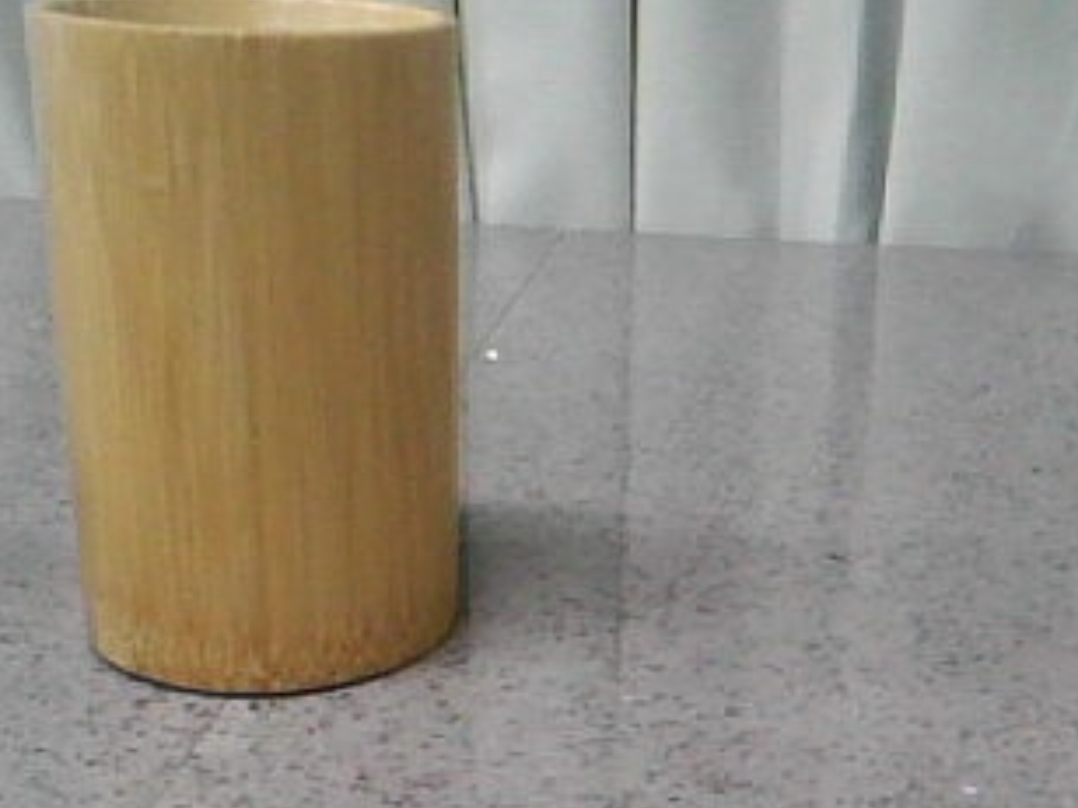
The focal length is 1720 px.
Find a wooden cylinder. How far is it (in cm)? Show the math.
Pixel: (246, 148)
Opposite edges: (62, 346), (457, 334)
Apparent size = √((457 - 62)² + (346 - 334)²) = 395 px
Physical size ≈ 7.7 cm
Distance = focal length · physical size / apparent size = 1720 · 7.7 / 395 = 33.5 cm
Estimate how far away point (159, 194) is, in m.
0.313
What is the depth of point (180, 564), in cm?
34.2
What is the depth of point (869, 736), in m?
0.344
